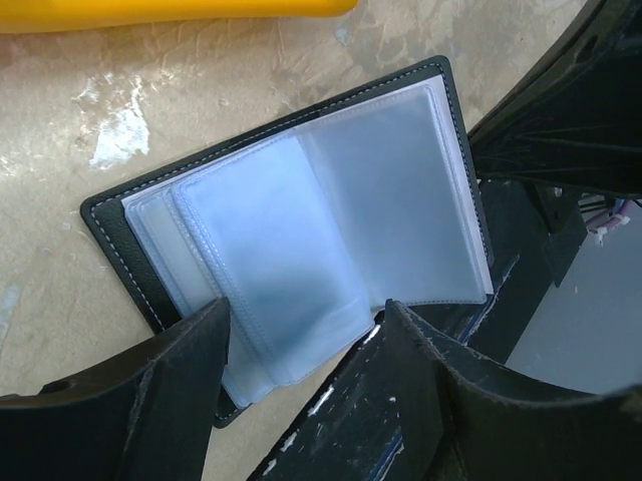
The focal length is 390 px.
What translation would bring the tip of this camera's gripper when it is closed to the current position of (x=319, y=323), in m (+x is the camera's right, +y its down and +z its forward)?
(0.005, 0.010, 0.023)

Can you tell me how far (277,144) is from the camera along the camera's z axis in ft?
0.523

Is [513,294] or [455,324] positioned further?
[513,294]

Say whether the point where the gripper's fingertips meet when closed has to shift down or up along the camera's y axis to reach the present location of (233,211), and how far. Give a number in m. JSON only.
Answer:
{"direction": "up", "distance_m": 0.036}

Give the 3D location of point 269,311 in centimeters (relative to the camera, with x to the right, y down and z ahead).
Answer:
(-2.3, 2.7, 15.8)

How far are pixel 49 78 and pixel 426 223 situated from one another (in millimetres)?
141

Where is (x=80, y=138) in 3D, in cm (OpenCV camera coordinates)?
(-8.2, -3.5, 12.8)

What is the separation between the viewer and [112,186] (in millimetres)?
135

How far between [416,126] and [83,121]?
0.116m

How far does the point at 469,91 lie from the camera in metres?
0.241

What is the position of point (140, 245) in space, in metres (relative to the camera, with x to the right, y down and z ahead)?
(-0.065, 0.000, 0.135)

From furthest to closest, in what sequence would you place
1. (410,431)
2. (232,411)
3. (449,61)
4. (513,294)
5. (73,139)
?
(513,294) > (449,61) > (232,411) > (73,139) > (410,431)

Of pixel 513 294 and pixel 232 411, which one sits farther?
pixel 513 294

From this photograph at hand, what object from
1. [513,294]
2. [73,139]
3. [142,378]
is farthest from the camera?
[513,294]

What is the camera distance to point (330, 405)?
0.634 ft

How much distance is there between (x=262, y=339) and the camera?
0.158m

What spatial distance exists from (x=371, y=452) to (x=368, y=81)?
0.194m

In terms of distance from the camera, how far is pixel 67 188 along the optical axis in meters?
0.127

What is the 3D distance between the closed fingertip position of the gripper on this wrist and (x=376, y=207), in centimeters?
5.3

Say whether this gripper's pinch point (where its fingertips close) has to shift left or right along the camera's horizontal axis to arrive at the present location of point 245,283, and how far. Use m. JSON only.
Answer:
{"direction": "left", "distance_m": 0.024}

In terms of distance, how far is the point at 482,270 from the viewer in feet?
0.527

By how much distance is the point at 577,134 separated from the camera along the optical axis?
15.5cm

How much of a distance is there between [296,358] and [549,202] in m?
0.230

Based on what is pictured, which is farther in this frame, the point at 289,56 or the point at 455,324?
the point at 455,324

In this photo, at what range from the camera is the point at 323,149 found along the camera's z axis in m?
0.166

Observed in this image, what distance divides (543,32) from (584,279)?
0.204 m

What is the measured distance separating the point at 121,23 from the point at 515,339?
0.943 ft
